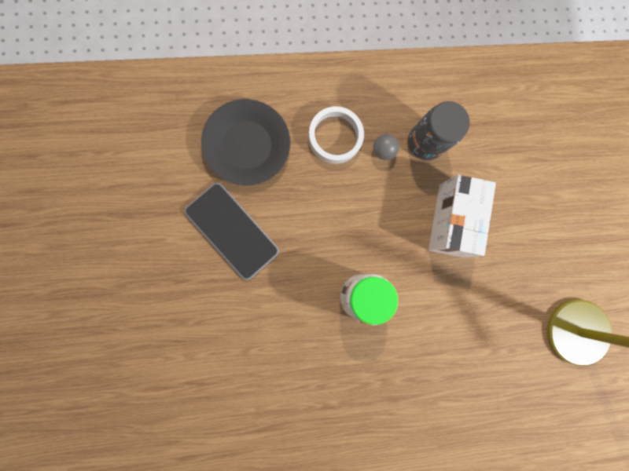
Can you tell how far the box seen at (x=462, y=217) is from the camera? 67.6 centimeters.
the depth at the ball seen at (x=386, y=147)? 71.5 centimeters.
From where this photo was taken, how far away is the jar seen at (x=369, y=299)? 63.8 centimeters.
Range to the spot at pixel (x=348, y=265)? 73.7 centimeters.
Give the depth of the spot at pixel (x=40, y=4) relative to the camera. 149.6 centimeters.
